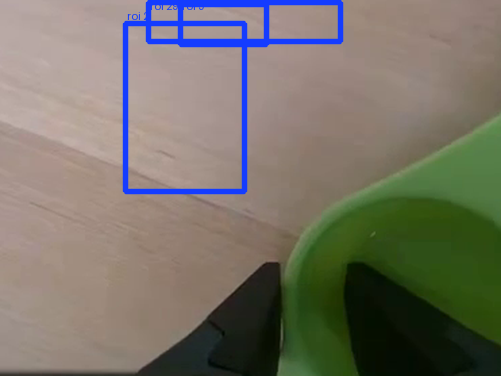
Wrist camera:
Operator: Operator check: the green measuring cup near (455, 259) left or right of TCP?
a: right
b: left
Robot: a
